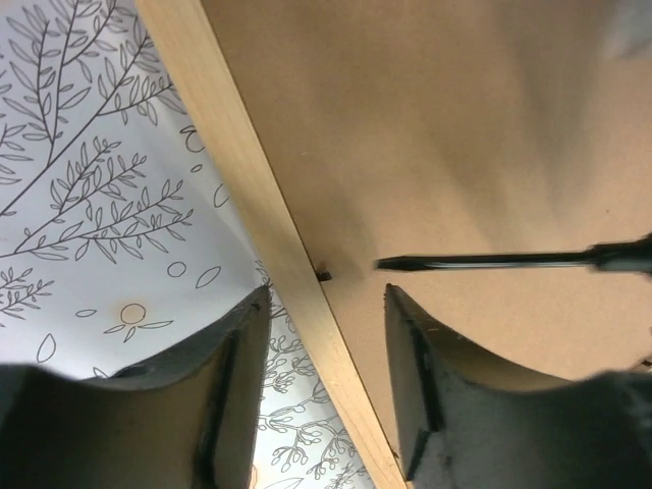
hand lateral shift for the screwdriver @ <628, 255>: right by 90 mm
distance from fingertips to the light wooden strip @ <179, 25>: 98 mm
